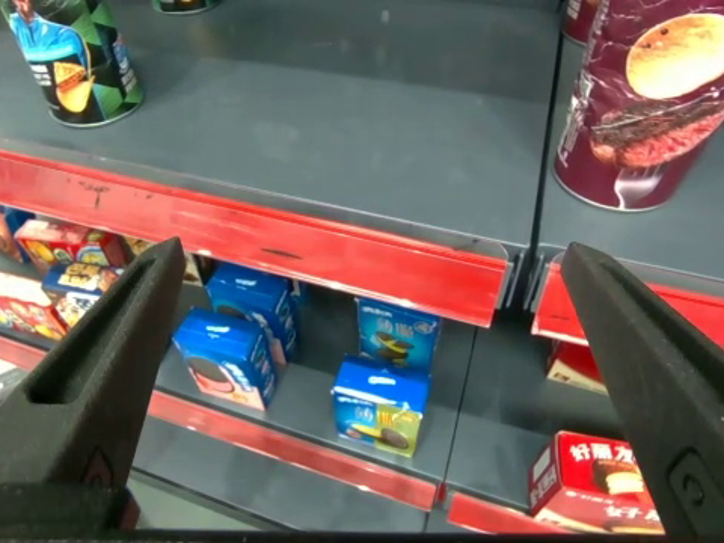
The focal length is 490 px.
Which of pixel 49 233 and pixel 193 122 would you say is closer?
pixel 193 122

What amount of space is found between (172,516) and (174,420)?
0.373 metres

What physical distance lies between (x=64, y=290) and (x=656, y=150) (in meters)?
0.606

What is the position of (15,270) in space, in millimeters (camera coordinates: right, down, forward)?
(-540, -1, 745)

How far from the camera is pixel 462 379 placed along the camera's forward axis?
0.658 m

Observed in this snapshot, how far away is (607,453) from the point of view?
1.608ft

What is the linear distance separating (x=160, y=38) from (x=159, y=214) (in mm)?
201

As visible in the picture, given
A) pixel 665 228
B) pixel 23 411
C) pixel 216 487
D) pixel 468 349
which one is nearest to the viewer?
pixel 23 411

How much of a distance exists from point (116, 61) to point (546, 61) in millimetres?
319

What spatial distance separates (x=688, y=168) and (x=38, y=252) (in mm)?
784

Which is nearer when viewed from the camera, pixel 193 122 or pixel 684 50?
pixel 684 50

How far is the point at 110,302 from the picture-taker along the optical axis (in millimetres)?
93

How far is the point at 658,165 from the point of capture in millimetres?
255

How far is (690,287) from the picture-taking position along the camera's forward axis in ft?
0.822

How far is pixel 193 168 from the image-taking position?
0.318 meters

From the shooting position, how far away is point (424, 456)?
599 millimetres

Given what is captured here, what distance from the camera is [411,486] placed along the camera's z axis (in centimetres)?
60.5

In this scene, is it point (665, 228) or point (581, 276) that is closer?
point (581, 276)

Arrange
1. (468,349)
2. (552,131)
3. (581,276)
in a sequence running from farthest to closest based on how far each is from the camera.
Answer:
(468,349) → (552,131) → (581,276)

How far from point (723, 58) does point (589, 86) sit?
5.4cm

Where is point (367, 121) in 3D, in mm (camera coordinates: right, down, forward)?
(3, -107, 352)

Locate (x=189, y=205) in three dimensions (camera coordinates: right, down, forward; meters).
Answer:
(-0.110, -0.042, 0.311)

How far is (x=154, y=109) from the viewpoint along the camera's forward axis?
358 millimetres
